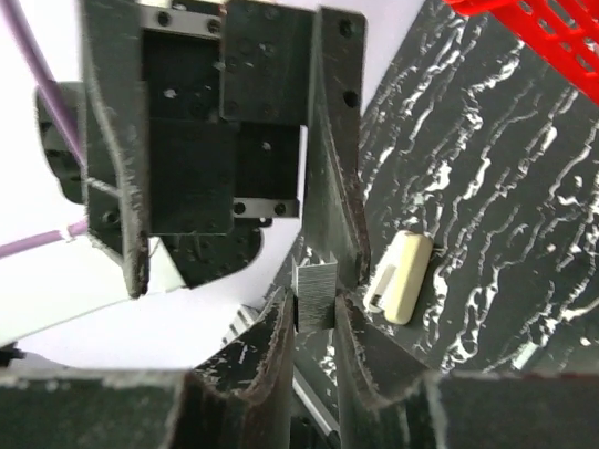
If I'm looking through this camera, how far away is the stapler at <399, 279>?
Answer: About 48.1 cm
Work out whether the surface at <507, 96> or the surface at <70, 191> is the more distant one.
Answer: The surface at <507, 96>
Out of the surface at <115, 62> and the surface at <207, 281>, which is closer in?
Answer: The surface at <115, 62>
Distance from the stapler at <399, 279> to the surface at <258, 371>?
Answer: About 42.2 cm
Camera distance of the surface at <258, 371>?
Answer: About 7.9 cm
Check: the surface at <230, 7> nearer than 8.6 cm to camera? True or false?
Answer: False
What's the camera depth reading for the surface at <79, 295>?
Answer: About 30.0 cm
Distance from the surface at <115, 62> to the surface at <507, 96>?
Answer: About 46.7 cm
